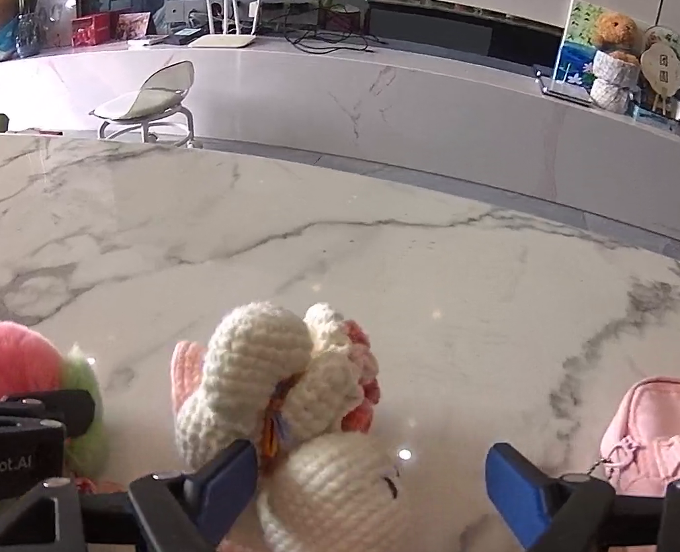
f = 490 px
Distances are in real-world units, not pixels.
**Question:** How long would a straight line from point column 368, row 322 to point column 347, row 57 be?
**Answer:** Approximately 1.27 meters

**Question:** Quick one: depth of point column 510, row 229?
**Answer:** Approximately 0.40 meters

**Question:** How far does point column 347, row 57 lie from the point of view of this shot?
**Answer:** Approximately 1.38 meters

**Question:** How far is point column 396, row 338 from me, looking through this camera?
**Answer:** Approximately 0.28 meters

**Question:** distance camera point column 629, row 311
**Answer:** Approximately 0.32 meters

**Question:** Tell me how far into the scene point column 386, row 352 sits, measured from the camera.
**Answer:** Approximately 0.27 meters

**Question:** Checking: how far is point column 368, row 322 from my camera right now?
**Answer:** Approximately 0.29 meters

